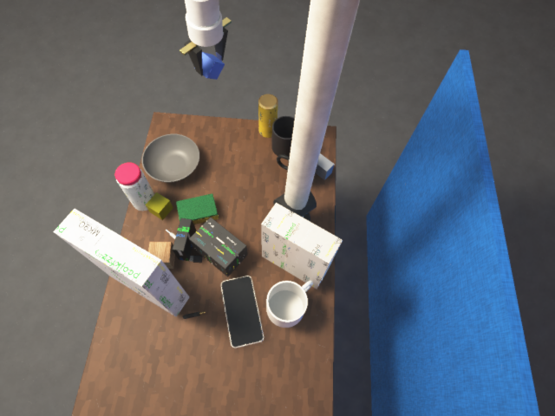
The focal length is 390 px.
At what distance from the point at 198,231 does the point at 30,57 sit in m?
1.846

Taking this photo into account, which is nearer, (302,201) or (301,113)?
(301,113)

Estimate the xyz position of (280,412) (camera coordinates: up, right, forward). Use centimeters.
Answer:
(-44.0, 0.7, 83.9)

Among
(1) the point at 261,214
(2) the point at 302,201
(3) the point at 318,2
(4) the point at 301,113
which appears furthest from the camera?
(1) the point at 261,214

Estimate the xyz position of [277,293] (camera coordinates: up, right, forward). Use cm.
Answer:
(-20.8, -0.1, 94.7)

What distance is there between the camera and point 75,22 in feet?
7.317

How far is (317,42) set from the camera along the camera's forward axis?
1.532 feet

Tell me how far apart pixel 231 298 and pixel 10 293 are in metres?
1.142

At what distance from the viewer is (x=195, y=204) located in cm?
101.3

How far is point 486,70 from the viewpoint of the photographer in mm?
2160

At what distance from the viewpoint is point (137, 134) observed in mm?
1902

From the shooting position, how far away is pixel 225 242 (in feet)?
3.052

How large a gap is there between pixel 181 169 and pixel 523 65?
2.097 metres

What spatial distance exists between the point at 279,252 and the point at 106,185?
120.2cm

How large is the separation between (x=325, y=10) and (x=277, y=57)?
1.837 metres

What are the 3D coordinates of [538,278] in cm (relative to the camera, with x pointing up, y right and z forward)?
(-29.8, 110.0, 164.3)

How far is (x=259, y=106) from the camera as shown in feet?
3.414

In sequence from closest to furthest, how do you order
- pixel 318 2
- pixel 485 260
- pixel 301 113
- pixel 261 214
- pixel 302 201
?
pixel 318 2
pixel 301 113
pixel 485 260
pixel 302 201
pixel 261 214

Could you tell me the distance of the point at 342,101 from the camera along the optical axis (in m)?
2.031

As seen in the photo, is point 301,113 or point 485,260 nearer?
point 301,113

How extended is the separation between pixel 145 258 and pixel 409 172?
0.845m

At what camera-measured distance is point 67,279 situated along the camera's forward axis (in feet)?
5.190
